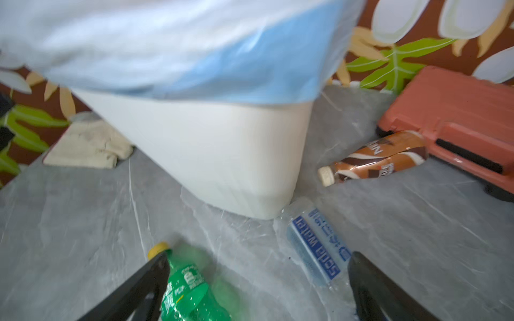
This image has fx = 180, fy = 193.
1. The brown bottle seen at (381, 158) — how wide is it in reality? Use centimetres. Roughly is fine. Digits only.
5
2. What is the direct line distance between the red-brown tool case seen at (450, 116) and the green bottle seen at (189, 283)? Use centimetres. Roughly is fine. Digits only.
47
3. How do the brown bottle seen at (381, 158) and the green bottle seen at (189, 283) compare, which is closer to the camera?
green bottle
4. I want to know how far the red-brown tool case is from the camera. Use centimetres. Roughly is fine. Digits only.
30
